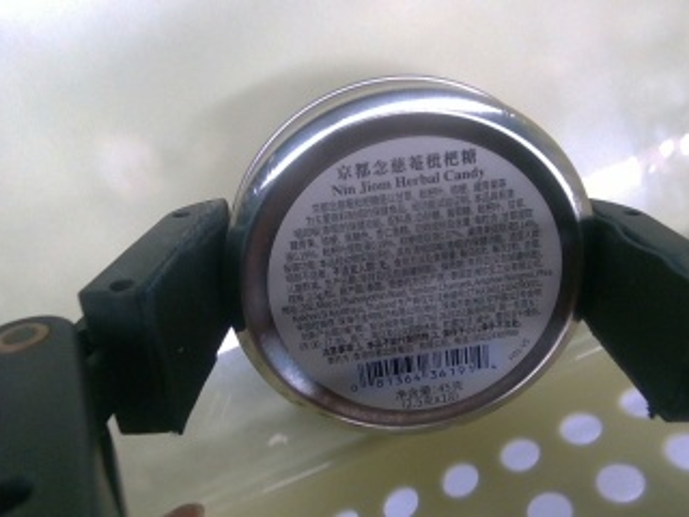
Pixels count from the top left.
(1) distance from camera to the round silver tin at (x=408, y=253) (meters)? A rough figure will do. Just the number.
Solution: 0.09
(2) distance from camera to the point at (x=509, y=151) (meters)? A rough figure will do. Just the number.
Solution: 0.09
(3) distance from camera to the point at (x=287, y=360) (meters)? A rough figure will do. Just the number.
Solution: 0.10
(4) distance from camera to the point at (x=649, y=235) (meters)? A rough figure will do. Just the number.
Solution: 0.08
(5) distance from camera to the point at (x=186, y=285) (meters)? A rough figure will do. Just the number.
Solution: 0.08
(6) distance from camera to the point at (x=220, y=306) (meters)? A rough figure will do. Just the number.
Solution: 0.10
